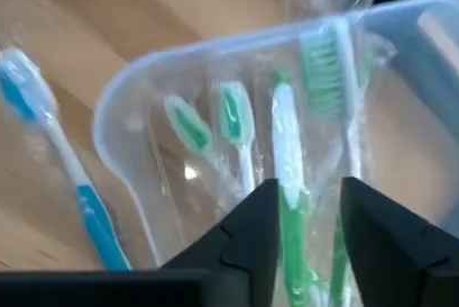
Counting pixel columns from the left edge, does the green-bristled toothbrush seen at [285, 120] sit in a lower-numbered column than the blue toothbrush seen at [23, 88]?
Options: yes | no
no
After turning the printed photo 360 degrees, which side of the green-bristled toothbrush seen at [285, 120] is the blue toothbrush seen at [23, 88] on, right or left?
Options: left | right
left
